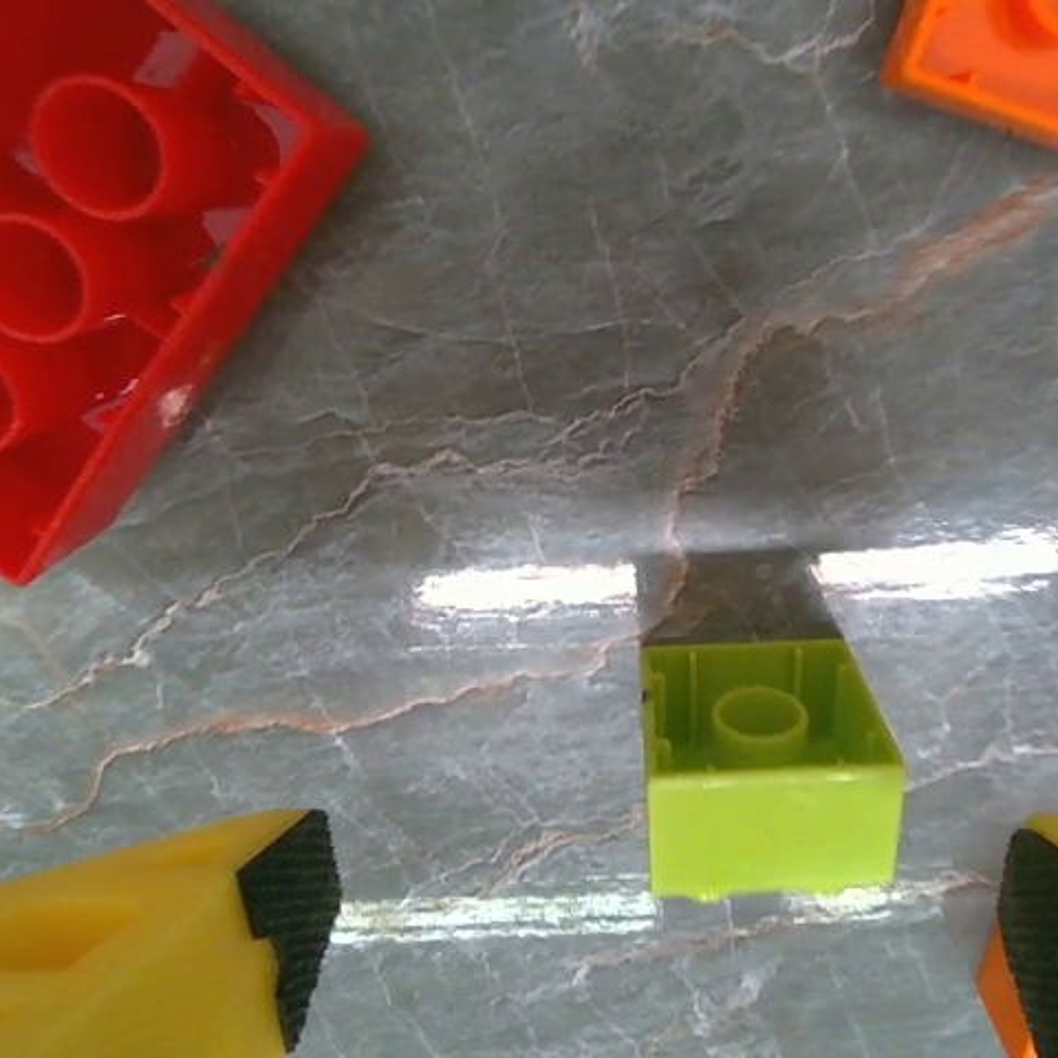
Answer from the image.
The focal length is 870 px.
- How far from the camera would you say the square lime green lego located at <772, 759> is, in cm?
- approximately 10.7 cm
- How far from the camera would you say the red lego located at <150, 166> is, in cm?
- approximately 8.7 cm
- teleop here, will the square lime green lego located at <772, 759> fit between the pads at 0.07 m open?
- yep
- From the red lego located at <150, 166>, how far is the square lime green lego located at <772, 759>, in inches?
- approximately 3.7 in
